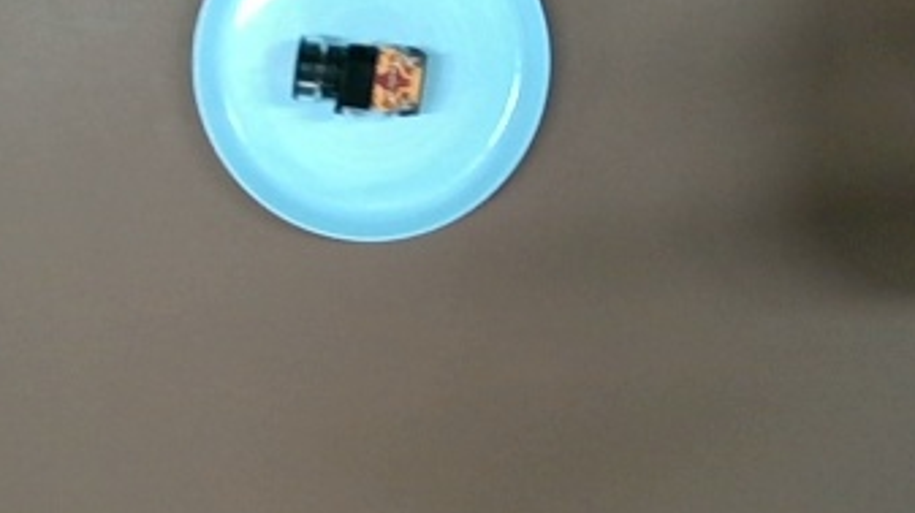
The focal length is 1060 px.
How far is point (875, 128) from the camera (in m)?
0.56
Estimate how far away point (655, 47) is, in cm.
55.5
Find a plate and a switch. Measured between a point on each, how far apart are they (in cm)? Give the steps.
Plate: pixel (386, 188), depth ≈ 57.6 cm
Switch: pixel (362, 74), depth ≈ 53.9 cm
Offset in the image plane ≈ 5.8 cm
Depth offset = 57.6 − 53.9 = 3.7 cm
Straight-line distance = √(offset in the image plane² + depth offset²) = √(5.8² + 3.7²) = 6.9 cm
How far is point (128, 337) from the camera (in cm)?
61.2
